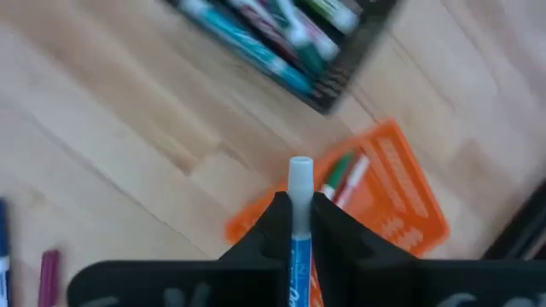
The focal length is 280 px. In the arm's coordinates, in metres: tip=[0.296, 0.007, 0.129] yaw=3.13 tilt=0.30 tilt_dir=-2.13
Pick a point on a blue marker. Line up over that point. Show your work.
Blue marker: pixel (298, 200)
Spot straight below the gripper: (259, 158)
Gap right in the picture ≈ -0.004 m
Gap up in the picture ≈ 0.003 m
Picture right, in the arm's axes = (cos(yaw), sin(yaw)) = (cos(3.13), sin(3.13)) = (-1.000, 0.012)
Picture up, in the arm's axes = (-sin(yaw), cos(yaw)) = (-0.012, -1.000)
Move = gap right × picture right + gap up × picture up = -0.004 × (-1.000, 0.012) + 0.003 × (-0.012, -1.000) = (0.004, -0.003) m
Goal = tip + move = (0.296, 0.007) + (0.004, -0.003) = (0.300, 0.004) m
Distance to move = √(0.004² + (-0.003)²) = 0.005 m
Lined up already (within 0.02 m)? 0.005 < 0.02, so yes
